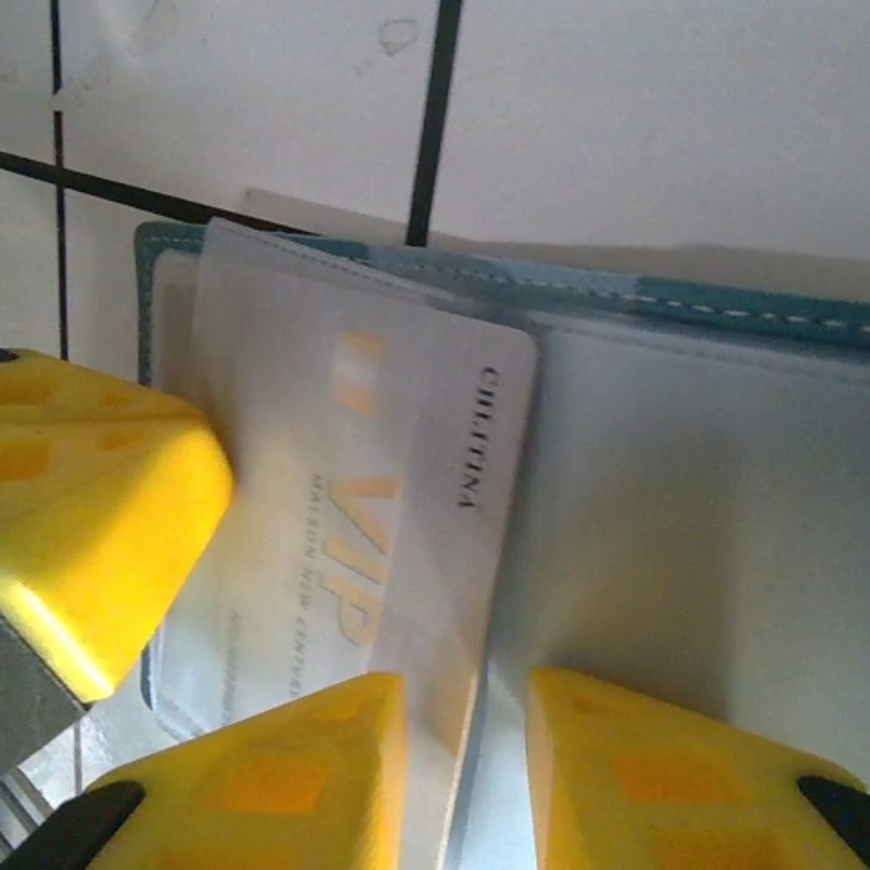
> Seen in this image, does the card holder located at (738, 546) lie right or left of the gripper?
right
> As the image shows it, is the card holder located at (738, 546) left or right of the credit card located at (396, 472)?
right
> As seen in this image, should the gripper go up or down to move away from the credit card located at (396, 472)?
down
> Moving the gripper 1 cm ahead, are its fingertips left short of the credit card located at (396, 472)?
yes
